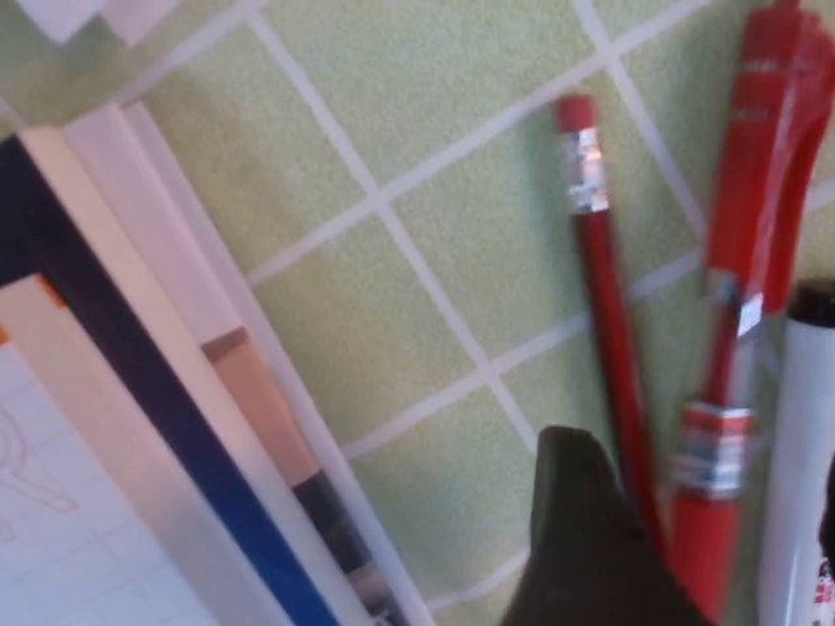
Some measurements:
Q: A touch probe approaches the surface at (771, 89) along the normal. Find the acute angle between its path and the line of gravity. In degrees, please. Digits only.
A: 34
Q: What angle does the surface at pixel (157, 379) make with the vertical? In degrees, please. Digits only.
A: 68
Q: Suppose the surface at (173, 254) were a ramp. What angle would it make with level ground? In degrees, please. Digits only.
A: 31
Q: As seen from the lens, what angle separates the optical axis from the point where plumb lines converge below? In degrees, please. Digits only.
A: 16
